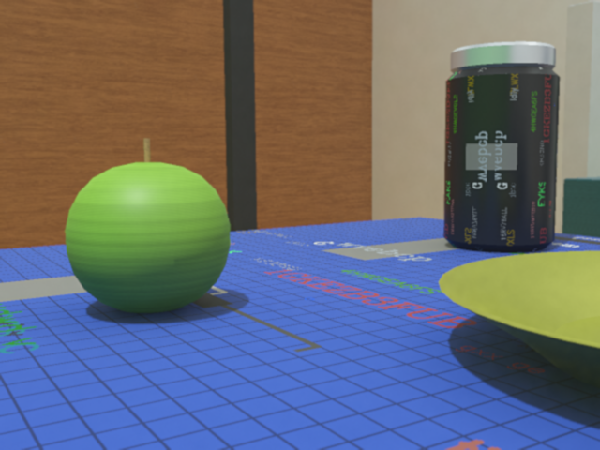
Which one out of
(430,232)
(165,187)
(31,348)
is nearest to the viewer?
(31,348)

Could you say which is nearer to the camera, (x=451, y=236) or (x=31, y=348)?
(x=31, y=348)

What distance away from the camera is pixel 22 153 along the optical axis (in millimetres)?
3219

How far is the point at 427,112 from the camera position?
14.053ft

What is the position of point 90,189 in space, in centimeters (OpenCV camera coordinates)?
(-8.3, -1.4, 27.0)

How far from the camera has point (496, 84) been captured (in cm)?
42.8

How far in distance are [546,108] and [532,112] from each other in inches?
0.43

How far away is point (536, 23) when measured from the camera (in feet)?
11.997

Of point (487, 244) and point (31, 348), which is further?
point (487, 244)

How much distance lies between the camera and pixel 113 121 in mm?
3491

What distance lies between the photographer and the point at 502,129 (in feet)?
1.411

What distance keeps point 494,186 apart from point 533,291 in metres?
0.180

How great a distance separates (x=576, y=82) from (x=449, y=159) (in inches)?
103.59

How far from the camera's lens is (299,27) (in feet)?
13.778

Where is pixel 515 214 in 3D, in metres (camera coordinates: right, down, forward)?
(0.137, -0.007, 0.435)

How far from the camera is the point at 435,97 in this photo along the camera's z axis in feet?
13.854

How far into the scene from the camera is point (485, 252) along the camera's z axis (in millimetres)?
446

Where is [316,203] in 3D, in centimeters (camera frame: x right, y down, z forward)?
(10.6, -13.6, 440.0)

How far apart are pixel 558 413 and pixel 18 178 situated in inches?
132.11

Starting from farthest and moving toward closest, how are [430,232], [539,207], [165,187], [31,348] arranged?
[430,232] > [539,207] > [165,187] > [31,348]

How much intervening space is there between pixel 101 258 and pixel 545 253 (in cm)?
18.3

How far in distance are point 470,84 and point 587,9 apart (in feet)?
8.712

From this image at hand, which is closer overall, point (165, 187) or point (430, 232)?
point (165, 187)
